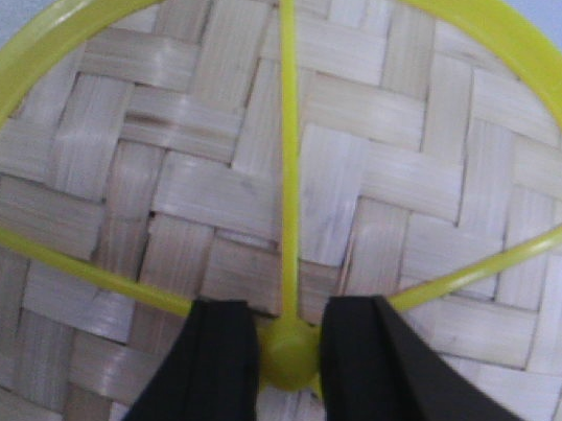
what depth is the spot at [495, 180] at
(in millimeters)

141 mm

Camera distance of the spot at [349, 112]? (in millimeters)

136 mm

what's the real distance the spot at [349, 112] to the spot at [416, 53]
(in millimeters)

26 mm

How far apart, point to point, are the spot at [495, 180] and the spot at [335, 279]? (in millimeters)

53 mm

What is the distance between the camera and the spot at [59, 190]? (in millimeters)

138 mm

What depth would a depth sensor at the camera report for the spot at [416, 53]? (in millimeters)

141 mm

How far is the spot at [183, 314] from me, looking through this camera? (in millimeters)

132 mm

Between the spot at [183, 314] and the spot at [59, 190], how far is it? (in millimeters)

47 mm

